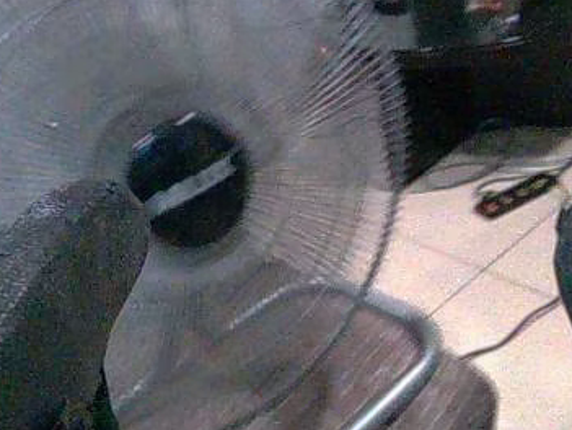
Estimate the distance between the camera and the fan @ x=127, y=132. 0.412m
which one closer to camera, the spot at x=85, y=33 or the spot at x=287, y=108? The spot at x=85, y=33
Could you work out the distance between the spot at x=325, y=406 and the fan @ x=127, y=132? 0.347m
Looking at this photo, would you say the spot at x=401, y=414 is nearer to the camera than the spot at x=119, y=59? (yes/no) No
